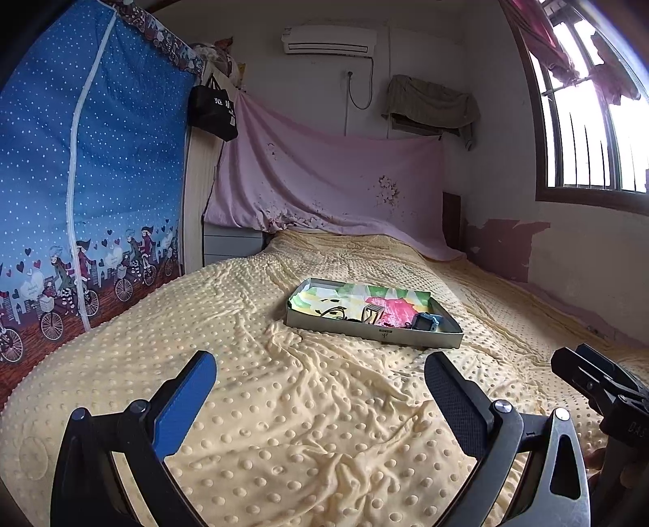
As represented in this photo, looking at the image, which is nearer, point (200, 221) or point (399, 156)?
point (200, 221)

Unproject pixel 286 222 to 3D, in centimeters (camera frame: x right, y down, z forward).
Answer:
(-21.1, -37.8, 152.3)

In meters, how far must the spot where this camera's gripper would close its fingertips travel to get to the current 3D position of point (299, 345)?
0.26

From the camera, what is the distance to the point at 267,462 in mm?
184

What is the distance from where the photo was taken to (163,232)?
1.00 m

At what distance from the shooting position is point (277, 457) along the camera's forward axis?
0.624 feet

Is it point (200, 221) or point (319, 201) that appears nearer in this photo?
point (200, 221)

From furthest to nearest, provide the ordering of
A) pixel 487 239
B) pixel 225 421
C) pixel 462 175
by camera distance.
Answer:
pixel 462 175 → pixel 487 239 → pixel 225 421

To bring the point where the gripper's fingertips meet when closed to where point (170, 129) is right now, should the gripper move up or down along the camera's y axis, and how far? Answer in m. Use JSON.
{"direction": "up", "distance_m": 0.778}

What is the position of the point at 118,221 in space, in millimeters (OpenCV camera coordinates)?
(-769, -235, 701)

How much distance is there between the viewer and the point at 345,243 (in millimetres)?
1444

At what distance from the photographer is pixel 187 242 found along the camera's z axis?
54.07 inches

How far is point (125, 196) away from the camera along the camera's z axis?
0.71m

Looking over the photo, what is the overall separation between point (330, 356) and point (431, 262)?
1375 mm

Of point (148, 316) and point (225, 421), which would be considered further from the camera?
point (148, 316)

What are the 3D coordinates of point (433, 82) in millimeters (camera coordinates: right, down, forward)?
(954, -1699, 1441)

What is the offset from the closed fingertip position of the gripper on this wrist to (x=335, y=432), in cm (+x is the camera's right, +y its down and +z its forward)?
(1.7, 12.7, 10.5)

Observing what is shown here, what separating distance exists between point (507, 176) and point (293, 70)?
1.90 metres

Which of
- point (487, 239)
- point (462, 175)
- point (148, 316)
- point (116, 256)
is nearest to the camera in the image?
point (148, 316)

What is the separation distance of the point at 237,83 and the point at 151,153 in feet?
4.31

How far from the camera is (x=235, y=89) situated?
1.47m

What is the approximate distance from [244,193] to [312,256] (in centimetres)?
76.0

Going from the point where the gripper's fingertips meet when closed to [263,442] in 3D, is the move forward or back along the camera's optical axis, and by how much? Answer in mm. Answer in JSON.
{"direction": "forward", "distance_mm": 84}

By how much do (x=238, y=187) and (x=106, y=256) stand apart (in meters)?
1.05

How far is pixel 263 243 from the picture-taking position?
154.2 centimetres

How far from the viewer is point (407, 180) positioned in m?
1.76
